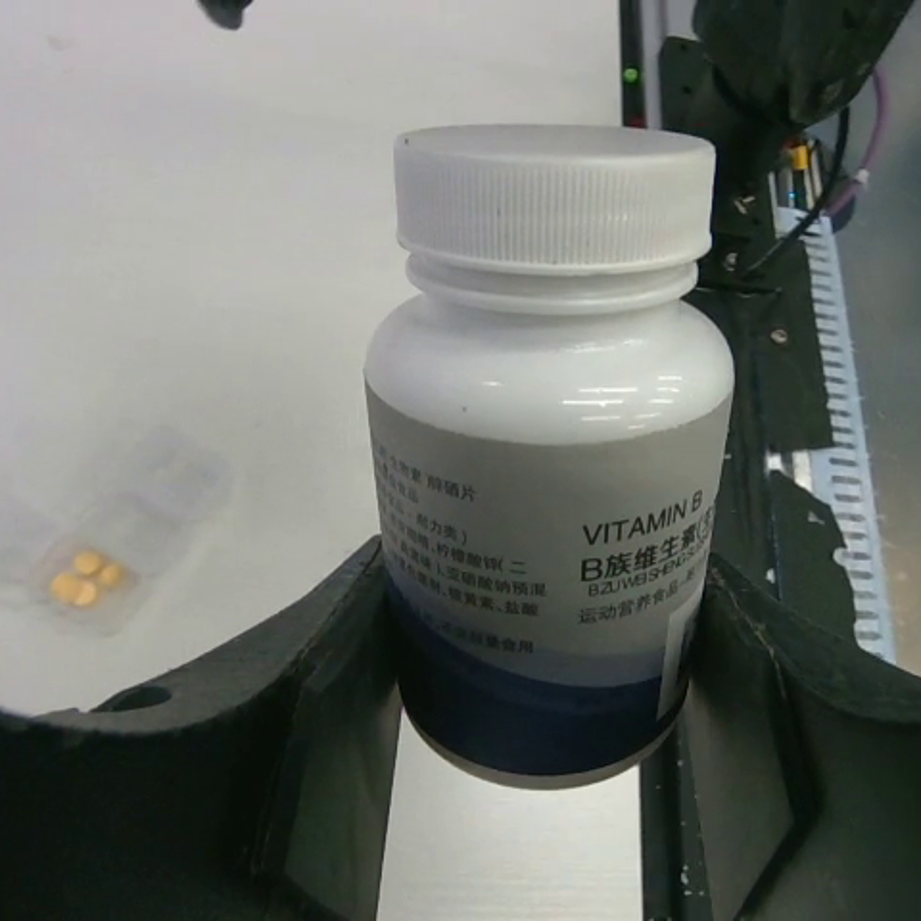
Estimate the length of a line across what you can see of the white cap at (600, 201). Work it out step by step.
Real span ≈ 3.6 cm
Opposite edges: (398, 196), (711, 205)
Apparent span = sqrt((711 - 398)^2 + (205 - 196)^2) = 313 px
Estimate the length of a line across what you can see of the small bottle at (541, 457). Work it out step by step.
Real span ≈ 4.5 cm
Opposite edges: (375, 457), (722, 457)
Apparent span = 722 - 375 = 347 px
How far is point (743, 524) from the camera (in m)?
0.407
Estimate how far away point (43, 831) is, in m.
0.046
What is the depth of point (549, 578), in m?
0.093
